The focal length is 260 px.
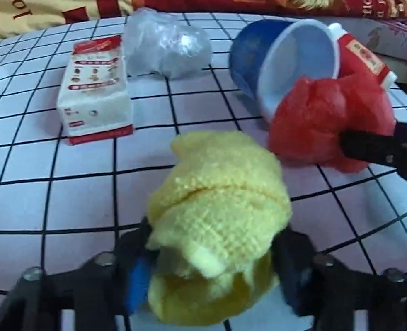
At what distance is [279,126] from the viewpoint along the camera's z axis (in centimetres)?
14.7

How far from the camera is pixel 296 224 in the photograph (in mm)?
139

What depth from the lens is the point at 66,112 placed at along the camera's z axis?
0.143 m

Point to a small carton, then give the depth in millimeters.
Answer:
[96,96], 149 millimeters

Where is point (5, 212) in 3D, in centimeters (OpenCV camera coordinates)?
(-12.9, 3.3, 12.6)

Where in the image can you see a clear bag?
[166,46]

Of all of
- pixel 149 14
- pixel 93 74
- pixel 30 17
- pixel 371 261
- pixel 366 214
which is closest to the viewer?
pixel 371 261

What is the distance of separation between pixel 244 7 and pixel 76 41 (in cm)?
29.4

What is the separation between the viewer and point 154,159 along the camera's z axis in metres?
0.164

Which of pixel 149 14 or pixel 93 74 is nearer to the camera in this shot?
pixel 93 74

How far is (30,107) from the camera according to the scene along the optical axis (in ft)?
0.622

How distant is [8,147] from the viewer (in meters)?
0.159

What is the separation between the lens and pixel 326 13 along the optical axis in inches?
17.05

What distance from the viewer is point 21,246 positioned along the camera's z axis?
11.5 centimetres

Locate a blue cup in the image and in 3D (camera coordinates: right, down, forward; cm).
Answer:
[254,58], at (3.3, -7.0, 15.5)

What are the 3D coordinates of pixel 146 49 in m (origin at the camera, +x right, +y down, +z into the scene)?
(-0.049, -0.097, 0.195)

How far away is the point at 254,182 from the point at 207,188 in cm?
1.7

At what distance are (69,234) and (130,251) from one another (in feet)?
0.202

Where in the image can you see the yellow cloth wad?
(220,196)

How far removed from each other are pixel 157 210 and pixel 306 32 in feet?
0.500

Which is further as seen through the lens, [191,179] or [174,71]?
[174,71]
